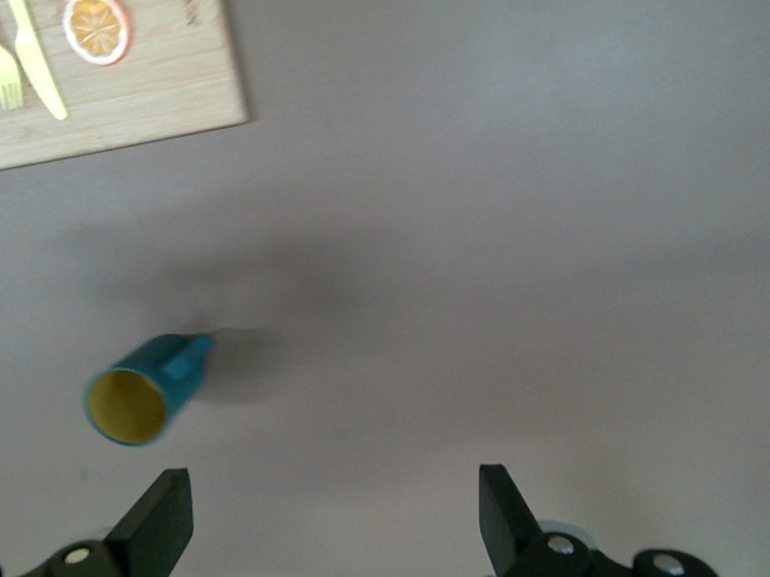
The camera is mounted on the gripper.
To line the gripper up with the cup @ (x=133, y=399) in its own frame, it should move 21.8 centimeters to the left and 7.8 centimeters down.
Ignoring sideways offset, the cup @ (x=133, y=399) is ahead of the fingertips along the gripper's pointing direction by 31.1 centimeters.
